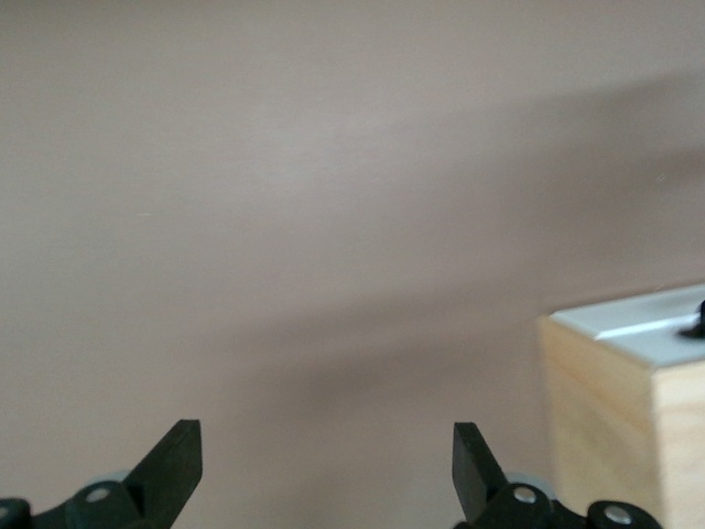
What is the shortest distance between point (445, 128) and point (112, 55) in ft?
1.280

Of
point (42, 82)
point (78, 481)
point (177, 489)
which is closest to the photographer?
point (177, 489)

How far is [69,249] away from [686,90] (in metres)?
0.768

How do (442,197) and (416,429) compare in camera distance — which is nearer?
(442,197)

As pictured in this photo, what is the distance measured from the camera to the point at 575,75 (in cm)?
50.7

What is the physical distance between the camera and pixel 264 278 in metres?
0.519

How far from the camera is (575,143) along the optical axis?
0.517 m

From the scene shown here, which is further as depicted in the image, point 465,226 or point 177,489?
point 465,226

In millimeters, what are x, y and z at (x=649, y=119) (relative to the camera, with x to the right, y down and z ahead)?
(359, -183, 518)

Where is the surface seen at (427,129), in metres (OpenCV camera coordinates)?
(0.086, -0.166, 0.507)

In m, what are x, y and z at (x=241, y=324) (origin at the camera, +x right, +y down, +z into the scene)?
(-0.140, 0.068, 0.525)

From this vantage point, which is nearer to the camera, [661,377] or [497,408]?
[661,377]

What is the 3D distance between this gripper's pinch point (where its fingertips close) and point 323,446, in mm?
422

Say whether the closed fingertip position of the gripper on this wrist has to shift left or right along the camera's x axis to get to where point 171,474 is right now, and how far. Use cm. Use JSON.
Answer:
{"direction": "left", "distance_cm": 4.5}

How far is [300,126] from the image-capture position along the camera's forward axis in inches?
19.64

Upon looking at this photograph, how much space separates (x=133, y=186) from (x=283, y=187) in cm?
17.5

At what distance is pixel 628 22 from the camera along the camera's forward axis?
50.2cm

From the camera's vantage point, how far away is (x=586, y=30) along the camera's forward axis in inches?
19.71

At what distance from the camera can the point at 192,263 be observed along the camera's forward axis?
0.513 meters

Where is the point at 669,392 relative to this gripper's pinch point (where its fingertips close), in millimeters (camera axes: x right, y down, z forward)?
(266, 38, 180)

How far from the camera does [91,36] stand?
47.5 cm

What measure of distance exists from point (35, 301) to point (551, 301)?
63.5 centimetres

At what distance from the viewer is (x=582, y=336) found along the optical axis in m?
0.453

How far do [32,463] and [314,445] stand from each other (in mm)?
356

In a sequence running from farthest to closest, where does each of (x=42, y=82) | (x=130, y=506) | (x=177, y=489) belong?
(x=42, y=82), (x=177, y=489), (x=130, y=506)

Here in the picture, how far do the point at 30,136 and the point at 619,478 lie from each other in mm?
732

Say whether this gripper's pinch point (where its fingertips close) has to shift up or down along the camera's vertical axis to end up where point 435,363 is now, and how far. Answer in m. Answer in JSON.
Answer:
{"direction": "down", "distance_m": 0.057}
